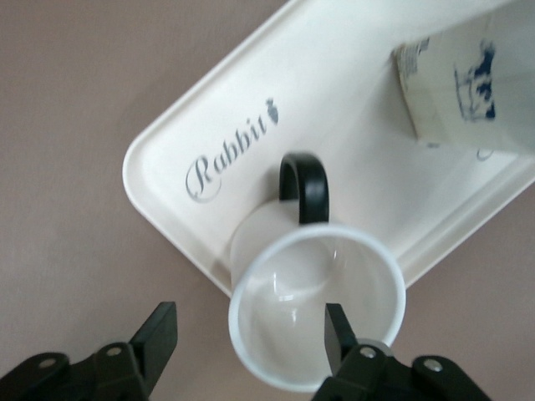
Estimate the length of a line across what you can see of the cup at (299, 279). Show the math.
Physical size ≈ 8.4 cm
Opposite edges: (230, 333), (362, 231)
Size in the image = sqrt((362 - 230)^2 + (333 - 231)^2) = 167 px
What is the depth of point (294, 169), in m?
0.17
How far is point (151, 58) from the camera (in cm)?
20.6
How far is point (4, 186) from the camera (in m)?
0.21
